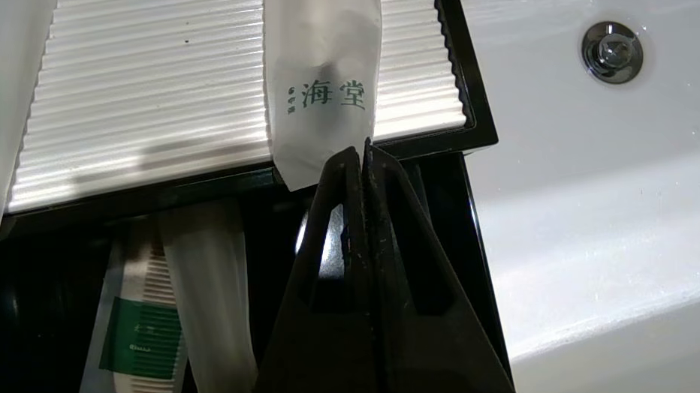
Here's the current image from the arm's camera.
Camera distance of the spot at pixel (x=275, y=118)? 5.8 inches.
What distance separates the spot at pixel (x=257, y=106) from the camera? 6.2 inches.
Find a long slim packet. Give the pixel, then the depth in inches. (x=320, y=40), 5.7 inches
